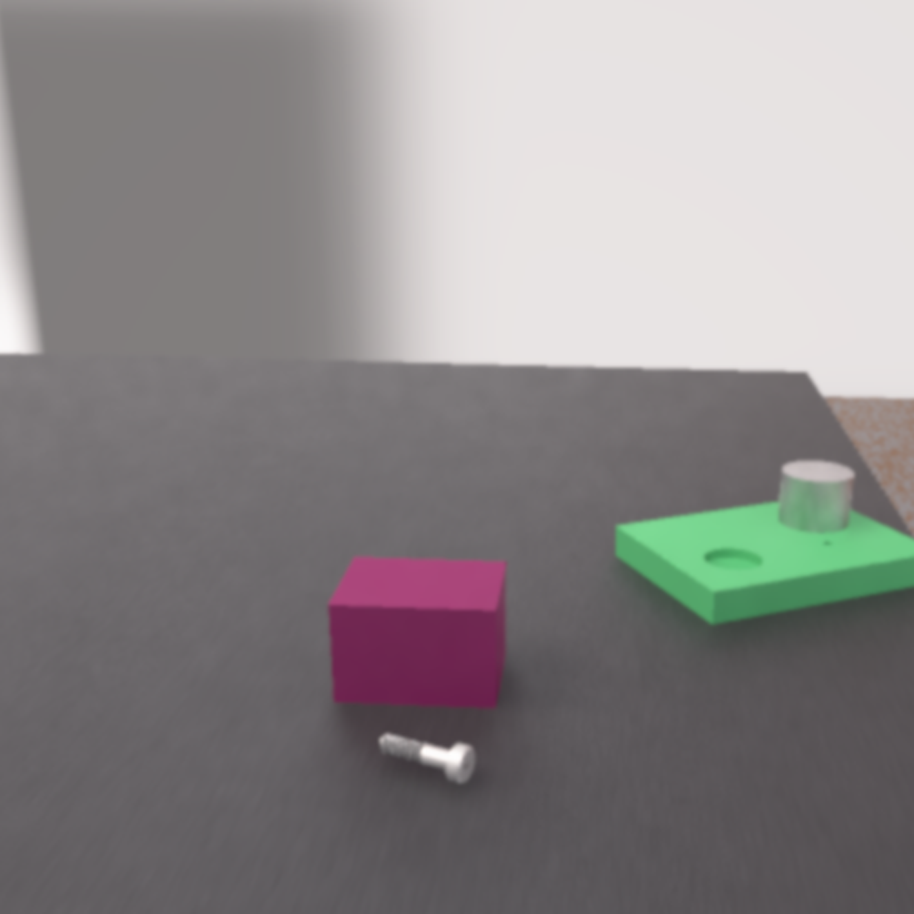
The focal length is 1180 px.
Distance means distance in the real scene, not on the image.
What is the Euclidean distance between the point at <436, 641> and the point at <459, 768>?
5.6 centimeters
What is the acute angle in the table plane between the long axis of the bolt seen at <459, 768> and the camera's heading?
61 degrees
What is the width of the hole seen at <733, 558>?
2.5 centimeters
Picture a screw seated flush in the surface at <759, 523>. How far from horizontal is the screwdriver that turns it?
90 degrees
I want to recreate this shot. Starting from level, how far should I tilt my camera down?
17 degrees
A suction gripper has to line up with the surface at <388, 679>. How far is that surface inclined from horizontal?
90 degrees
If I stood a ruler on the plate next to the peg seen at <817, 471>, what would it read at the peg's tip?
2.5 centimeters
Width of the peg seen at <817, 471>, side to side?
3.2 centimeters
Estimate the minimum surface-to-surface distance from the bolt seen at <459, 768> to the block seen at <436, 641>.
3.3 centimeters
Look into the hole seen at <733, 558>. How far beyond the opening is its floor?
0.5 centimeters
